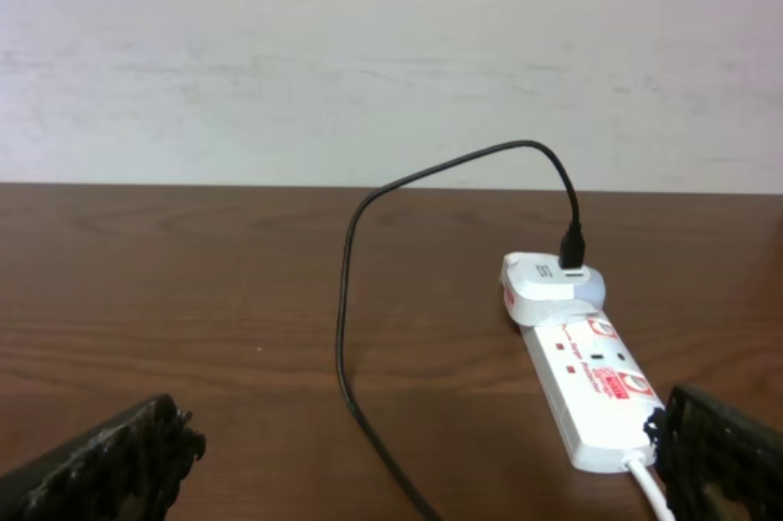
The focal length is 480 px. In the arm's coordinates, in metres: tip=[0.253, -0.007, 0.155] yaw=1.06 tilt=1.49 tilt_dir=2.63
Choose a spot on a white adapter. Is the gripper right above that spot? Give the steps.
White adapter: at (603, 398)
Going straight down, the gripper lands: below the image
Gap right in the image ≈ 0.116 m
Gap up in the image ≈ 0.144 m
Image right, in the arm's axes = (cos(yaw), sin(yaw)) = (cos(1.06), sin(1.06)) = (0.489, 0.872)
Image up, in the arm's axes = (-sin(yaw), cos(yaw)) = (-0.872, 0.489)
Move = gap right × image right + gap up × image up = 0.116 × (0.489, 0.872) + 0.144 × (-0.872, 0.489) = (-0.069, 0.172) m
Goal = tip + move = (0.253, -0.007) + (-0.069, 0.172) = (0.184, 0.165) m
Distance to move = √((-0.069)² + 0.172²) = 0.185 m
Lined up (within 0.02 m)? 0.185 ≥ 0.02, so no
